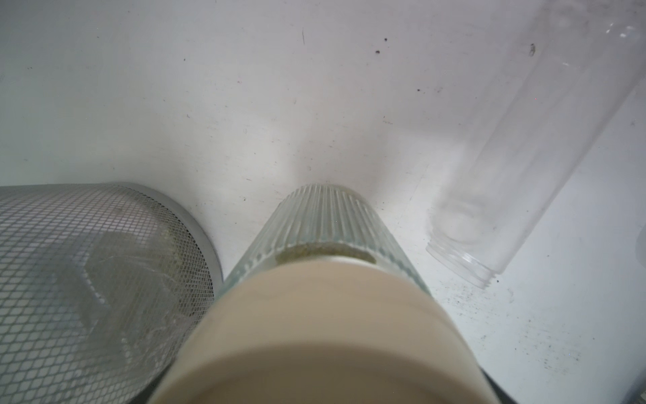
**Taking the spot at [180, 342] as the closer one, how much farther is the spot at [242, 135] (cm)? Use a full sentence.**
The offset in depth of the spot at [242, 135] relative to the spot at [180, 342] is 3.7 cm.

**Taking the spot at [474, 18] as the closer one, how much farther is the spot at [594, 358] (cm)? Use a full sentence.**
The offset in depth of the spot at [594, 358] relative to the spot at [474, 18] is 4.5 cm.

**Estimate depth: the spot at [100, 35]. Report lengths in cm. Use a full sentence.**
The camera is separated from the spot at [100, 35] by 19.7 cm.

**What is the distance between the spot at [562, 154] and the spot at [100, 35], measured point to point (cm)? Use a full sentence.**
Going straight from the spot at [562, 154] to the spot at [100, 35] covers 41.4 cm.

